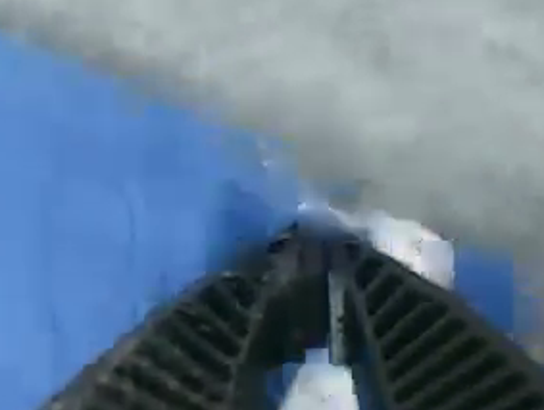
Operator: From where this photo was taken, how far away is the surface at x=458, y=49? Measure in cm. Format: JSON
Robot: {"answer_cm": 11.3}
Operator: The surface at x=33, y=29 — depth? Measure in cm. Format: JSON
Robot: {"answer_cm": 11.8}
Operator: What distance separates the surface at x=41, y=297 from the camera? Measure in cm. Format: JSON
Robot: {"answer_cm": 13.5}
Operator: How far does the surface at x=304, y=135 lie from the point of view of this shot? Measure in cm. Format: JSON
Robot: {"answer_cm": 12.0}
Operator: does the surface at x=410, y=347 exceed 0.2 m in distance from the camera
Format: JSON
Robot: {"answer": false}
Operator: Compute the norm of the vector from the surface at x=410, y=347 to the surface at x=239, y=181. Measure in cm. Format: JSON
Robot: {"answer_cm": 3.4}
